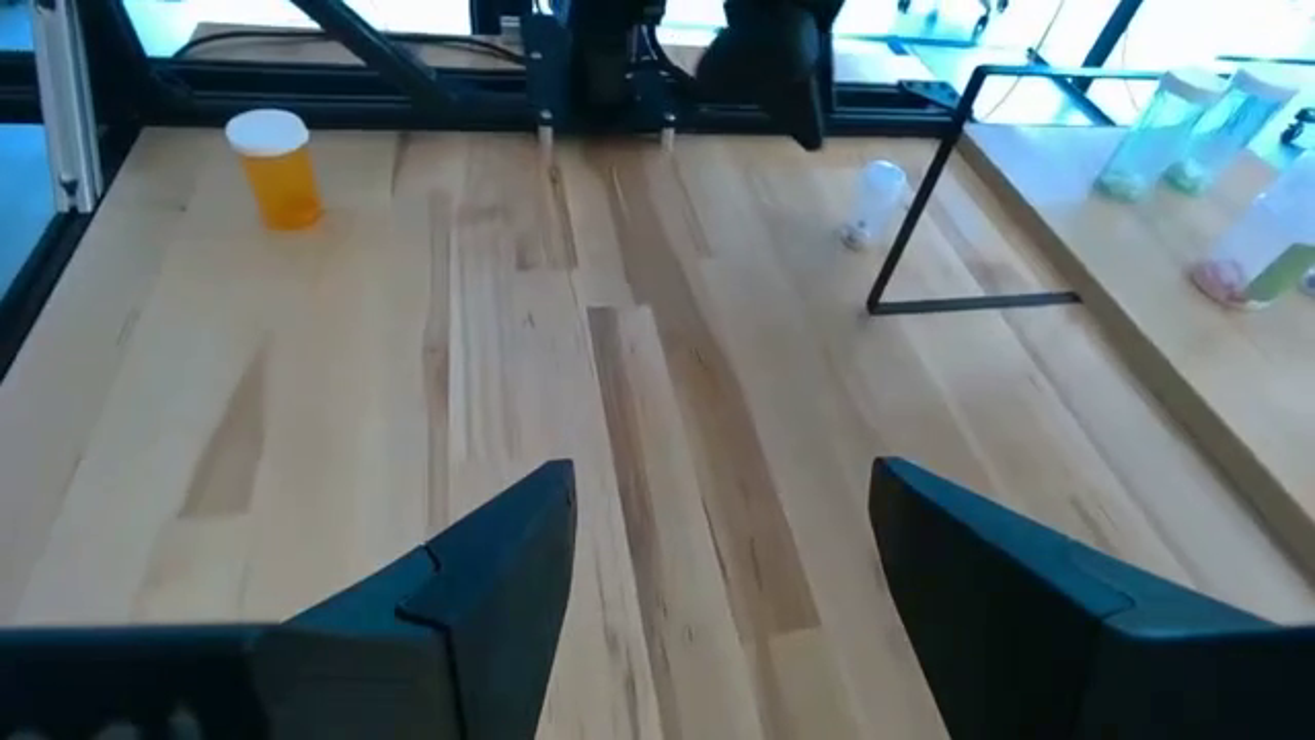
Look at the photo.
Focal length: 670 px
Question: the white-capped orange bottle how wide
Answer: ~3.9 cm

